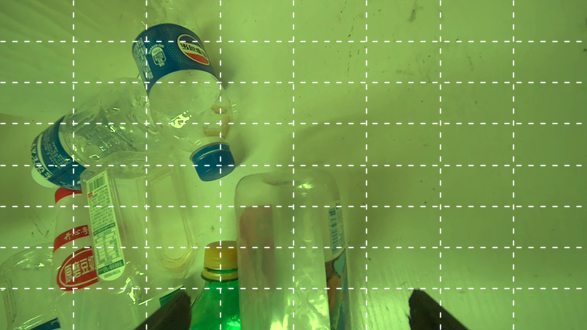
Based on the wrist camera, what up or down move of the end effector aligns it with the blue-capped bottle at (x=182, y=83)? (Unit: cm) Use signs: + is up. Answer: 7.5
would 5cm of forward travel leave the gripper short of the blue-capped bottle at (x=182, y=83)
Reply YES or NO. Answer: YES
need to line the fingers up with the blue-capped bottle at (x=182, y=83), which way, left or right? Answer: left
